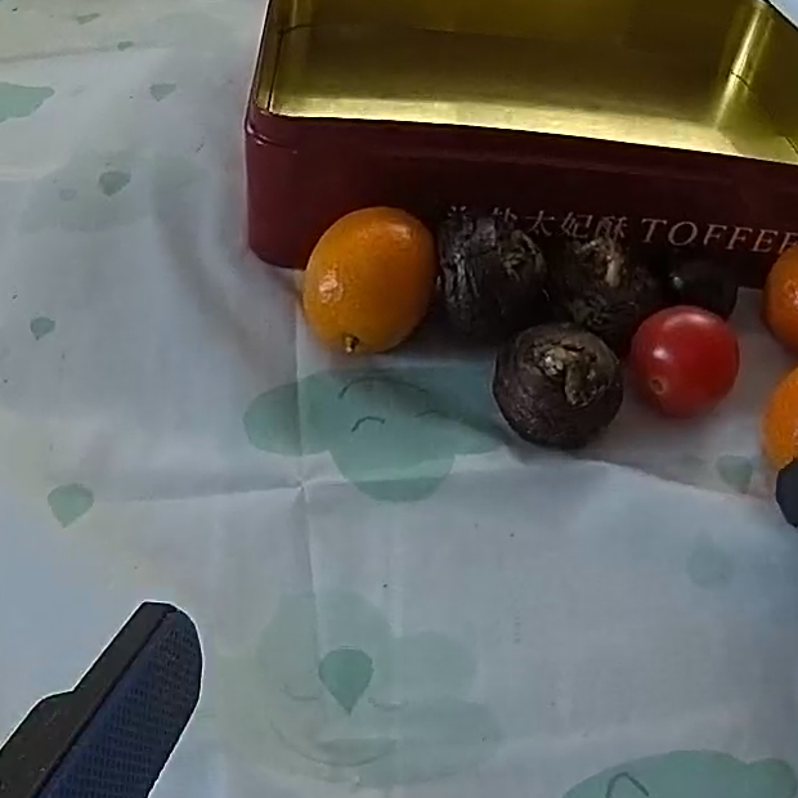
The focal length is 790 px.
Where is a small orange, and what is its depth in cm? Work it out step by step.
Position in the image: (372, 267)
Edge pixels: (368, 209), (368, 352)
Apparent size = 352 - 209 = 143 px
Real size: about 3.8 cm
Distance = focal length * real size / apparent size = 790 * 3.8 / 143 = 21.0 cm
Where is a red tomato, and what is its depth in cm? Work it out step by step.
Position in the image: (686, 354)
Edge pixels: (637, 383), (735, 334)
Apparent size = sqrt((735 - 637)^2 + (383 - 334)^2) = 110 px
Real size: about 3.1 cm
Distance = focal length * real size / apparent size = 790 * 3.1 / 110 = 22.3 cm
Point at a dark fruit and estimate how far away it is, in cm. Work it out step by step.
Position in the image: (557, 389)
Edge pixels: (493, 386), (622, 386)
Apparent size = 622 - 493 = 129 px
Real size: about 3.3 cm
Distance = focal length * real size / apparent size = 790 * 3.3 / 129 = 20.2 cm
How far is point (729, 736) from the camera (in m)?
0.16
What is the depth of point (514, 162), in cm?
22.0
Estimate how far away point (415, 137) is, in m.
0.21
